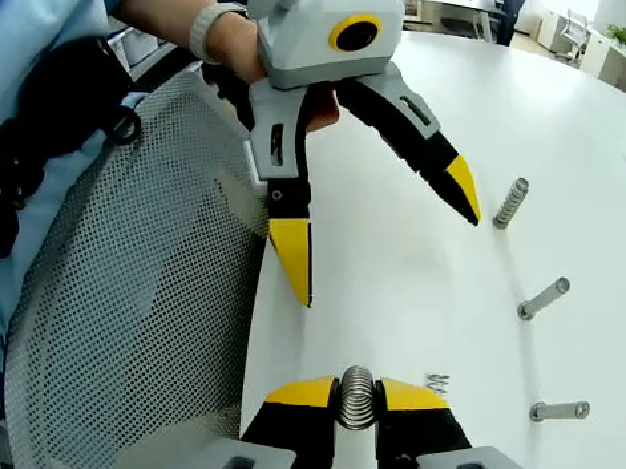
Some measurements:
Is pixel column 435, row 258 less than 4 inches out from the lens?

no

Is pixel column 196, row 129 nearer the camera than pixel column 245, row 409 is?

no

Depth reading at pixel column 265, row 323? Roughly is fine.

8 inches

Is pixel column 209, row 419 out past 16 inches from the camera?

no

Would pixel column 421, row 319 be more than 4.1 inches from the camera in this shot?

yes

What depth does the camera see pixel column 485, row 356 at? Roughly is fine.

7 inches

